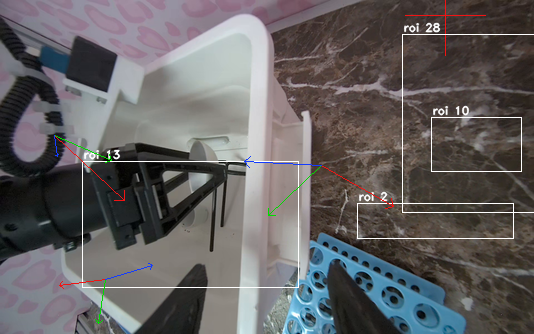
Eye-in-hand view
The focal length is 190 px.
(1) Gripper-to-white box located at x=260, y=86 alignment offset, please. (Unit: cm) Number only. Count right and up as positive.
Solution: (-0.1, 7.7)
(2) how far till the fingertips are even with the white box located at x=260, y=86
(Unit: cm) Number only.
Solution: 6.7
